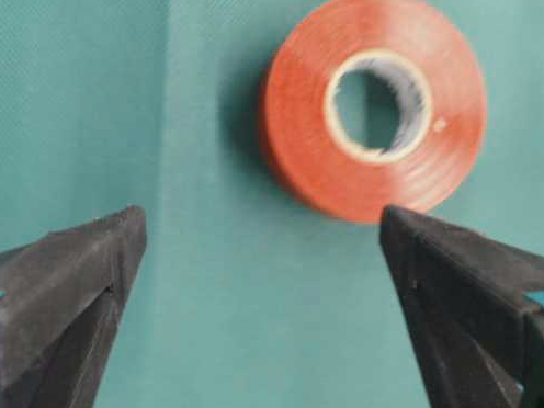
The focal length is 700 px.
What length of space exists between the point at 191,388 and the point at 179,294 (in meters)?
0.03

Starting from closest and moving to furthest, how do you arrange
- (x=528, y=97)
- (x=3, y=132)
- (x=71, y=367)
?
(x=71, y=367) < (x=3, y=132) < (x=528, y=97)

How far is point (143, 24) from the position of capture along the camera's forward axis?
0.23m

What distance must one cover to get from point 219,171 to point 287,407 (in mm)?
83

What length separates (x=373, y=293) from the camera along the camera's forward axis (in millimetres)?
246

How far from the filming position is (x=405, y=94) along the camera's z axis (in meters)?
0.24

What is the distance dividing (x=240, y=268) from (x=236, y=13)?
87 millimetres

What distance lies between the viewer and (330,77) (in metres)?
0.22

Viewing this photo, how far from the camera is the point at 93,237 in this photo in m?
0.14

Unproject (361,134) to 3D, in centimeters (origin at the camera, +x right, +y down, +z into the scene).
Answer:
(3.1, -2.4, 24.6)

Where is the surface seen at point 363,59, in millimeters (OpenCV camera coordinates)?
(30, -47, 227)

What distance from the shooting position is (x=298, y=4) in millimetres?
243

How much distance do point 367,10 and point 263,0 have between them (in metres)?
0.04

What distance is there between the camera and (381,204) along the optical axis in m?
0.23

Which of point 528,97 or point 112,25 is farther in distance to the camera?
point 528,97

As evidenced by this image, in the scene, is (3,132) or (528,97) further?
(528,97)

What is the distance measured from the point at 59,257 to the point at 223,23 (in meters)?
0.14

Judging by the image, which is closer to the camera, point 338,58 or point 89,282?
point 89,282

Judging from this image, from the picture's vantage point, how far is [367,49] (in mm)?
226

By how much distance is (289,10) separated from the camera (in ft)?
0.79

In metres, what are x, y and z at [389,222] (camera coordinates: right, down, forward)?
(0.026, 0.004, 0.157)

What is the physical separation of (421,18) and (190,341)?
0.428 ft

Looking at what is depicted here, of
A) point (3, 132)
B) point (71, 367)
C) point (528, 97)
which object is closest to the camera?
point (71, 367)
